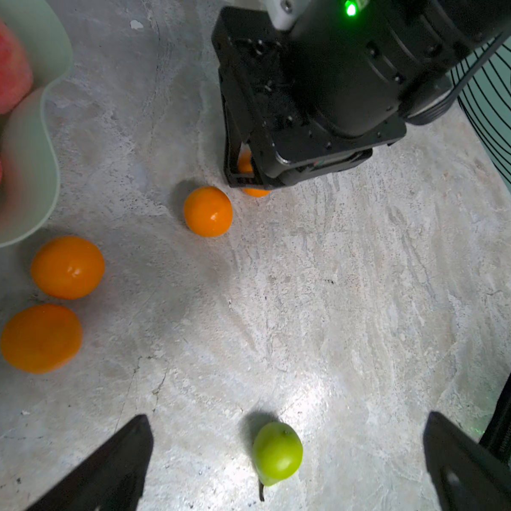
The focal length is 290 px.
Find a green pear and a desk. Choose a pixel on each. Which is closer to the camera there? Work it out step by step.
Green pear: pixel (278, 452), depth ≈ 17.8 cm
Desk: pixel (351, 288), depth ≈ 25.3 cm
Compare the depths: 17.8 < 25.3
Closer to the camera: green pear
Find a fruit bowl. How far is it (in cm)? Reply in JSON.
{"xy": [32, 177], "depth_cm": 12.8}
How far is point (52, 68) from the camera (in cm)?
13.6
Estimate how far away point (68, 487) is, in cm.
6.4
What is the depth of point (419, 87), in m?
0.108
